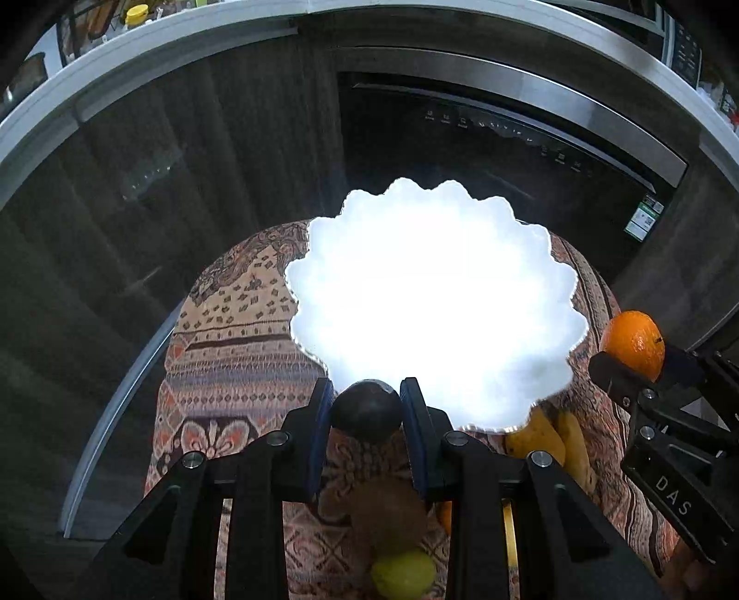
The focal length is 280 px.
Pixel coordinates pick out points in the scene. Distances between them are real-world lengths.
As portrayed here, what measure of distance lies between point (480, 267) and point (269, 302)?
245mm

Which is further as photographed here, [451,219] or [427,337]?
[451,219]

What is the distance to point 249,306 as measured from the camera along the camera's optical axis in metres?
0.304

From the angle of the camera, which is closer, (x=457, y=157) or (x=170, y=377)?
(x=170, y=377)

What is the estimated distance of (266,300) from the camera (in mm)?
309

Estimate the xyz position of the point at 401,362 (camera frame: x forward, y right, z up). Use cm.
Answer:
(25.8, 3.2, -4.4)

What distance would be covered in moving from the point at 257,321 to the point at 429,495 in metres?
0.270

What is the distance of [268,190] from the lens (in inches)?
17.22

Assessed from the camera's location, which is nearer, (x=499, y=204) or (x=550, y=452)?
(x=550, y=452)

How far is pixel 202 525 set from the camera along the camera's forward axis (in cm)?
4.5

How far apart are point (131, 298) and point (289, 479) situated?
37.3 cm

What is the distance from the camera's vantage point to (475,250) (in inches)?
12.26

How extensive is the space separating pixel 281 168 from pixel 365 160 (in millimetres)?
168

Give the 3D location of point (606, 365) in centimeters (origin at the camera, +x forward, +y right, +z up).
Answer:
(10.6, 12.4, -2.7)

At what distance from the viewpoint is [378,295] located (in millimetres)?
298

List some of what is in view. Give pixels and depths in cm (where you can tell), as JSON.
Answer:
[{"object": "small dark round fruit", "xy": [366, 410], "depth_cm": 10.3}, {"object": "yellow-green fruit", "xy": [402, 574]}, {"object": "patterned cloth", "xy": [230, 333], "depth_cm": 28.5}, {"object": "white scalloped plate", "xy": [434, 295], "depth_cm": 29.8}]

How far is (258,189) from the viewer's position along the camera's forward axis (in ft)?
1.367

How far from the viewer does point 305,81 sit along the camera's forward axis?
0.363m
